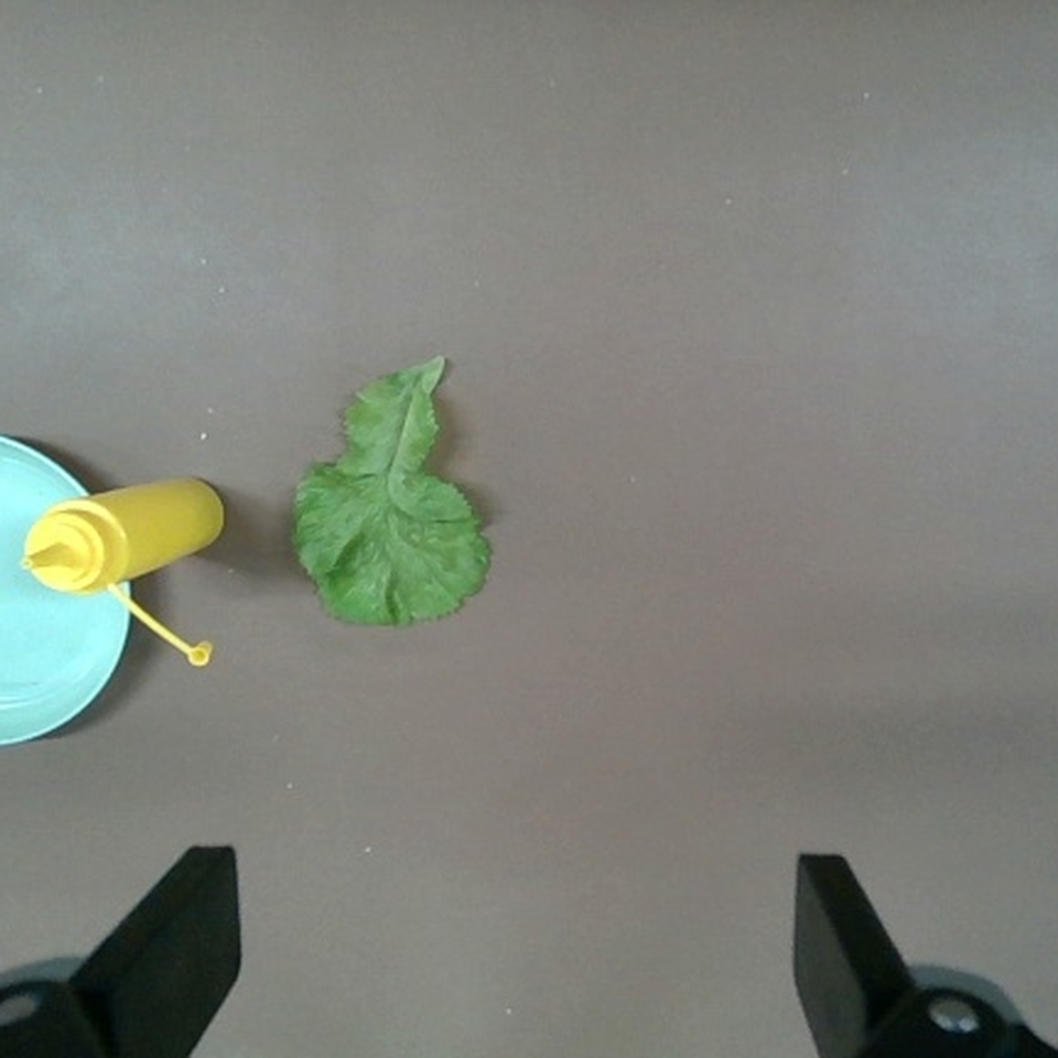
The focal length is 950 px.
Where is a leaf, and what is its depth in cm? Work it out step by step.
Pixel: (389, 538)
Edges: (355, 398), (409, 622)
Size in pixels = √((409 − 355)² + (622 − 398)²) = 230 px
Actual size ≈ 14.5 cm
Distance from the camera = focal length × actual size ÷ size in pixels = 950 × 14.5 ÷ 230 = 59.9 cm
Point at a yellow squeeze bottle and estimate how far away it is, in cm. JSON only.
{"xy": [94, 543], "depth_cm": 44.9}
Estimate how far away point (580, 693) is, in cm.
62.2
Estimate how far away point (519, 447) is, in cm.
59.8
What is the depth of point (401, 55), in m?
0.562
